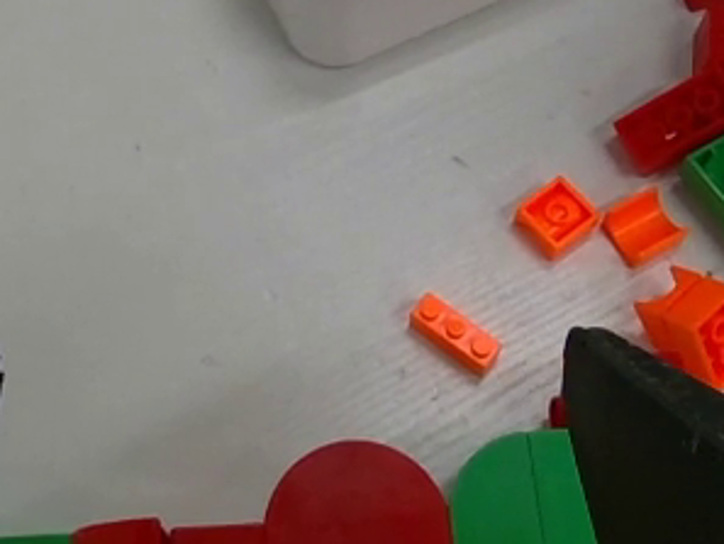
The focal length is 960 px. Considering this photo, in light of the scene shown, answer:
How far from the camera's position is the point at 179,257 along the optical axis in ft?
0.86

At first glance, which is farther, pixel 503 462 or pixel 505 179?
pixel 505 179

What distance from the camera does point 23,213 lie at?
0.882 feet

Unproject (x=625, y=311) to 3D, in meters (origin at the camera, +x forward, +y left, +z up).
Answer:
(0.256, -0.069, -0.010)

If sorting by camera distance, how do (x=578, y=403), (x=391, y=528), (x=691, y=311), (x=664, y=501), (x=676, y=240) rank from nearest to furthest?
(x=664, y=501) → (x=578, y=403) → (x=391, y=528) → (x=691, y=311) → (x=676, y=240)

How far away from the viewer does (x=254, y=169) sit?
27.3cm

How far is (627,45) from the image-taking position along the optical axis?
0.937 ft

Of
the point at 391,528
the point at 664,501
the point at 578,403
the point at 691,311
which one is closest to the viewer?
the point at 664,501

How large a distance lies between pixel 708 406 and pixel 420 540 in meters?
0.10

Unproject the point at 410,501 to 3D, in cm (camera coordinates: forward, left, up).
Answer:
(19.9, -1.0, -4.7)

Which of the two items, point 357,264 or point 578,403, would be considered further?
point 357,264

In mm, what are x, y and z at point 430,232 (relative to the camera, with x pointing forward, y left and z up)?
(265, -19, 11)

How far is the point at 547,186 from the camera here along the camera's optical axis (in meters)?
0.26

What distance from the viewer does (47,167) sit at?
0.27m

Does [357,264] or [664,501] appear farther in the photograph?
[357,264]

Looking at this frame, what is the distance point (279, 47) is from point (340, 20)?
32mm

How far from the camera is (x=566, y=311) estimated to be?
0.839ft

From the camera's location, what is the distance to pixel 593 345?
0.14 m

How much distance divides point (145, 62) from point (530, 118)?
0.12 m

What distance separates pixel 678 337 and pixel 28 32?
0.692ft

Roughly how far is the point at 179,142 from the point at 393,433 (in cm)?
10.5

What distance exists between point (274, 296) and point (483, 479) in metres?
0.08

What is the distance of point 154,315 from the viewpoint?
0.843ft
